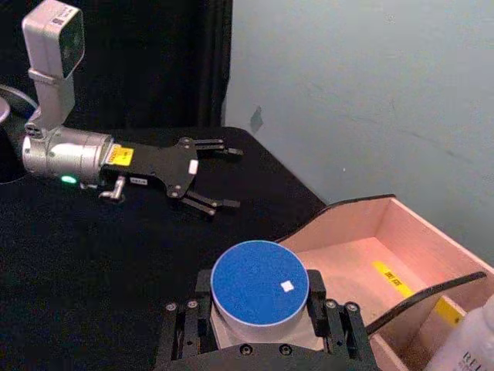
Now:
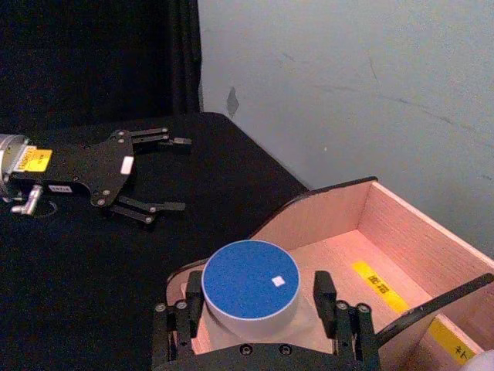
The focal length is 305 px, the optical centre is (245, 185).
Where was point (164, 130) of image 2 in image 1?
[220, 141]
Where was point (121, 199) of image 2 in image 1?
[189, 193]
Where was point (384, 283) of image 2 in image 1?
[397, 278]
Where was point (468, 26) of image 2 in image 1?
[472, 84]
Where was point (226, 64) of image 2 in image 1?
[254, 86]
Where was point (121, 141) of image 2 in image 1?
[187, 146]
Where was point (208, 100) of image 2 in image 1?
[231, 116]
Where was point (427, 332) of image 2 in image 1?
[432, 309]
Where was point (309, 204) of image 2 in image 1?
[342, 211]
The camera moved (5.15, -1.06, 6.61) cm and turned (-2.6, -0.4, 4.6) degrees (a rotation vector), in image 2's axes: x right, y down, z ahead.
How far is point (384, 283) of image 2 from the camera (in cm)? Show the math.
In image 1: (397, 278)
Lens distortion: small
Corrected for the turn = (397, 278) rotated by (2.6, 0.4, -4.6) degrees = (404, 251)
Disparity in y = 251 - 283 = -32 px
Pixels from centre = 251 - 185 = 66 px
Depth = (focal length * move down - pixels from centre * move ahead) / disparity = (305 * (-1.06) - 66 * 6.61) / (-32) = (-323.3 - 436.26) / (-32) = -759.56 / (-32) = 23.7 cm
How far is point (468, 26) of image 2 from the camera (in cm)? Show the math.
In image 1: (472, 84)
Lens distortion: small
Corrected for the turn = (472, 84) rotated by (2.6, 0.4, -4.6) degrees = (470, 49)
Disparity in y = 49 - 26 = 23 px
Pixels from centre = 49 - 185 = -136 px
Depth = (focal length * move down - pixels from centre * move ahead) / disparity = (305 * (-1.06) - (-136) * 6.61) / 23 = (-323.3 - (-898.96)) / 23 = 575.66 / 23 = 25.0 cm
